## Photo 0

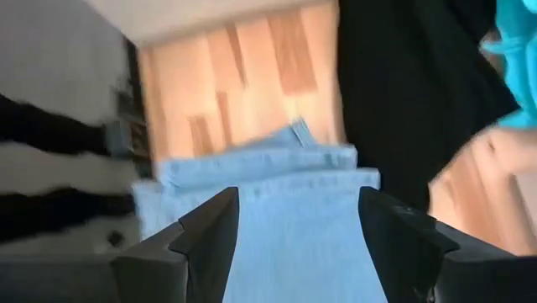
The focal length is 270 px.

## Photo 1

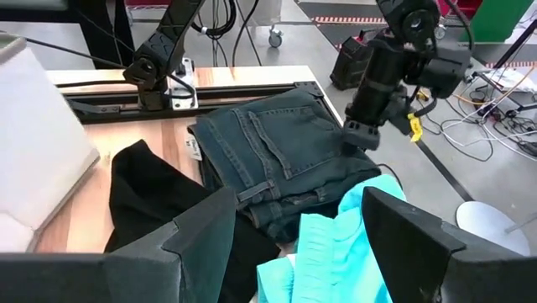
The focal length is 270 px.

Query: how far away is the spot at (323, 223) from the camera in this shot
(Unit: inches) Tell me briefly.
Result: That's 14.7 inches.
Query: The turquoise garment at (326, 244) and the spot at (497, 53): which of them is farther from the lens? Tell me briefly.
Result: The spot at (497, 53), I'd say.
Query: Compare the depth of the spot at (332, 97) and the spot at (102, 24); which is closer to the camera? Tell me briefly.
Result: The spot at (102, 24) is the nearer one.
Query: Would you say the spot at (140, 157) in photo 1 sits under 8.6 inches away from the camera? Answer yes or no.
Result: no
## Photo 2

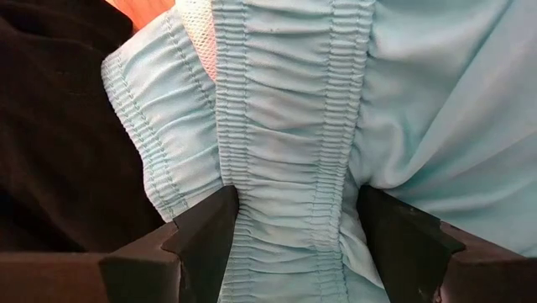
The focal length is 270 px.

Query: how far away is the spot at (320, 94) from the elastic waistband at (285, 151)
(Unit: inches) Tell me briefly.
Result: 0.9 inches
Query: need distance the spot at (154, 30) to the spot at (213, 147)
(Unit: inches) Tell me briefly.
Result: roughly 1.9 inches
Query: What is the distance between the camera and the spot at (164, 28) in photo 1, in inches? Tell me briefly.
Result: Looks like 17.0 inches.
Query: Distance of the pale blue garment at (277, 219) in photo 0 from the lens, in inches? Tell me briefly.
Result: 12.4 inches.
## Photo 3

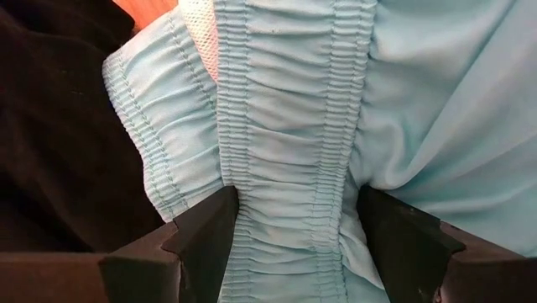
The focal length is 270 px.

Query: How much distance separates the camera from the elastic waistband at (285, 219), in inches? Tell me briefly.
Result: I'd estimate 3.9 inches.
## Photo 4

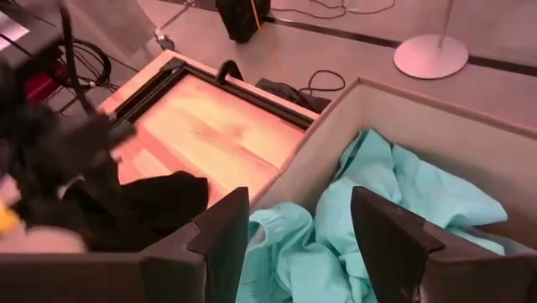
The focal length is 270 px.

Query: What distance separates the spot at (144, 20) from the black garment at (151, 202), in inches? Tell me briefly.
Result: Best guess: 72.7 inches.
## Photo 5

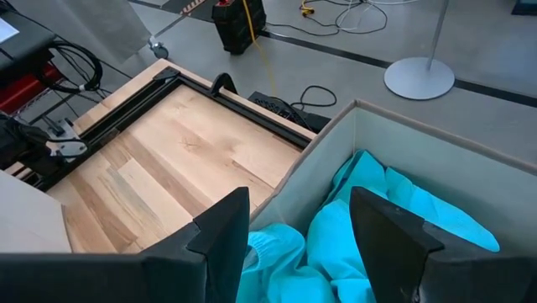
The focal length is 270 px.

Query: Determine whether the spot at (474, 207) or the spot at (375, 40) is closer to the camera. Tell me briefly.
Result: The spot at (474, 207), I think.
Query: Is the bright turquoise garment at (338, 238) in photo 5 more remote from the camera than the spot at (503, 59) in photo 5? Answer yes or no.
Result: no
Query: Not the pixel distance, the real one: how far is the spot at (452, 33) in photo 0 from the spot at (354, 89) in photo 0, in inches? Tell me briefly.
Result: ~5.6 inches
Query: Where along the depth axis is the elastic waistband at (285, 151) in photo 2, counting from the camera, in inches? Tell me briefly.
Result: I'd estimate 3.8 inches.
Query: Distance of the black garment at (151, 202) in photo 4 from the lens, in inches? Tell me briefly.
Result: Approximately 19.8 inches.
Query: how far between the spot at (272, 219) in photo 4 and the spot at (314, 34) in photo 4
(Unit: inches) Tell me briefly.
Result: Straight line: 76.7 inches.
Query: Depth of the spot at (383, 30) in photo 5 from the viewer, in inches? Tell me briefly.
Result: The depth is 76.3 inches.
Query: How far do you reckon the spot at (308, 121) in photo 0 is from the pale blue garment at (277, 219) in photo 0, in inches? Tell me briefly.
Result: About 5.1 inches apart.
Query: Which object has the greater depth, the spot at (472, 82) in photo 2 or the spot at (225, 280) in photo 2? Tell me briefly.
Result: The spot at (225, 280) in photo 2 is farther.
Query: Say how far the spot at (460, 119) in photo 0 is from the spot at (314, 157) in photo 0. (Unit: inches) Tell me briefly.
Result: Around 7.0 inches.
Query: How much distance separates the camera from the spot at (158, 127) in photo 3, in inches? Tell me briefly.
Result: 4.1 inches or so.
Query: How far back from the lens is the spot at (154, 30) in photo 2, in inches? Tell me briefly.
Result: Approximately 3.8 inches.
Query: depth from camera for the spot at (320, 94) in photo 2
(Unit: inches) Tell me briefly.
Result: I'd estimate 3.5 inches.
